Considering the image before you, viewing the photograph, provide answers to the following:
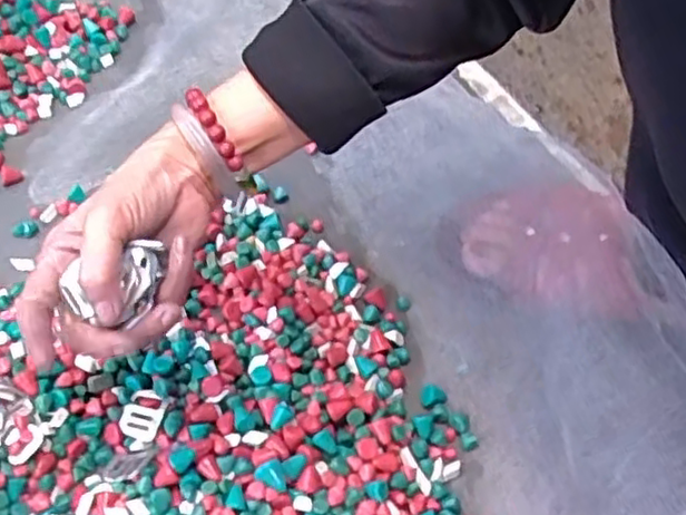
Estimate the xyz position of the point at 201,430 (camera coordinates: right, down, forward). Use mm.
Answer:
(-89, 109, 462)

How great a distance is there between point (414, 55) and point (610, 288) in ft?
0.704

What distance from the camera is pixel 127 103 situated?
563mm

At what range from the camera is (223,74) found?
22.95 inches

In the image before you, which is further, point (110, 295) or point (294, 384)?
point (294, 384)

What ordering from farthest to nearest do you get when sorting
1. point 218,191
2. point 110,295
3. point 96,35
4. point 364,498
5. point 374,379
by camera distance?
point 96,35 → point 374,379 → point 364,498 → point 218,191 → point 110,295

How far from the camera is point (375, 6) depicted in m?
0.391

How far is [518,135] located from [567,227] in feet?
0.305

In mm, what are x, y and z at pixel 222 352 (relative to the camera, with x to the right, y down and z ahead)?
(-82, 65, 502)

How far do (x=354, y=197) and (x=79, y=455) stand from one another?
27.9 cm

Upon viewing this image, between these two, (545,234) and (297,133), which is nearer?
(297,133)

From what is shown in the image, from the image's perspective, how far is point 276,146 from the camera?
0.423 m

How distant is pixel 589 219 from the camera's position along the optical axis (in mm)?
548

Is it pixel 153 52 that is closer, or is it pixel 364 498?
pixel 364 498

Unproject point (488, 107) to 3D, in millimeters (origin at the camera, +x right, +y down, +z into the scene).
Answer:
(116, -121, 632)

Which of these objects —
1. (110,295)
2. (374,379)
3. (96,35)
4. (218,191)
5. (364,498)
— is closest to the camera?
(110,295)

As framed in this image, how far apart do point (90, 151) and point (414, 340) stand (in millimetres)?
280

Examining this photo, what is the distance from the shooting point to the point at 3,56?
0.580 metres

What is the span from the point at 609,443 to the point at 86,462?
31.3 cm

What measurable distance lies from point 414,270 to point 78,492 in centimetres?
27.9

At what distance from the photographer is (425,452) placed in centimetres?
49.9

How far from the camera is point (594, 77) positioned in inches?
34.41

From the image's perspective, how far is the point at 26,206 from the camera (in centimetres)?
54.2
